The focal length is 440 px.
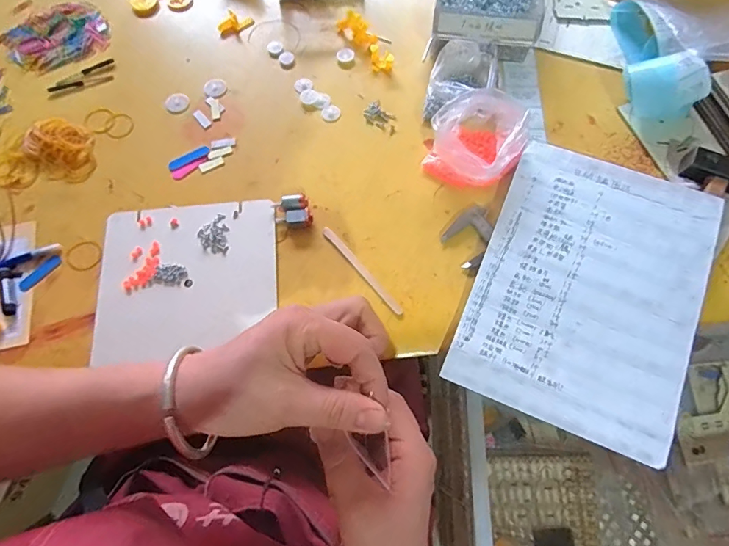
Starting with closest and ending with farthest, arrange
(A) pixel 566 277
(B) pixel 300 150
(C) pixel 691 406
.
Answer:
(A) pixel 566 277
(B) pixel 300 150
(C) pixel 691 406

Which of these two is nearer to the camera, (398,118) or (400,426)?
(400,426)

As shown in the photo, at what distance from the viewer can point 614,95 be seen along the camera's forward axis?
52.7 cm

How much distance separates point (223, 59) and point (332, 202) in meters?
0.260

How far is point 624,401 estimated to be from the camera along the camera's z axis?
39.5 centimetres

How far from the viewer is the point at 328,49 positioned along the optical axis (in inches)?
22.17

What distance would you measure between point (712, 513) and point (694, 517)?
0.028m

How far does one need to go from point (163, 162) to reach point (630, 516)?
0.880 meters

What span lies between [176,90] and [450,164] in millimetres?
348

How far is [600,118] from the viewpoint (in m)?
0.516

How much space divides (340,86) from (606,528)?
2.632 feet

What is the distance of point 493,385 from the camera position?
15.89 inches

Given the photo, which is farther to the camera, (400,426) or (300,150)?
(300,150)

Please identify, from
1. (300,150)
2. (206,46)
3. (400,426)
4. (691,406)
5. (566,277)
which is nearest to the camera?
(400,426)

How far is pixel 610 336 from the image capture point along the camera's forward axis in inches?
16.18

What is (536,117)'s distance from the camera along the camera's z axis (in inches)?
20.20

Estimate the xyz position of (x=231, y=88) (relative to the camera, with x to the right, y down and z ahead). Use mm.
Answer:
(-165, -229, 541)

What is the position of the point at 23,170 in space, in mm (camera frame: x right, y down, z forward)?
(-388, -117, 496)

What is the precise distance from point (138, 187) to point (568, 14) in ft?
1.906

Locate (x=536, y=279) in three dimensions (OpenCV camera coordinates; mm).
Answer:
(169, 7, 427)

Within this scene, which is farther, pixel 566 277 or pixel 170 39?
pixel 170 39

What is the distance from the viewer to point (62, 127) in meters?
0.501

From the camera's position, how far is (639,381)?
399 millimetres
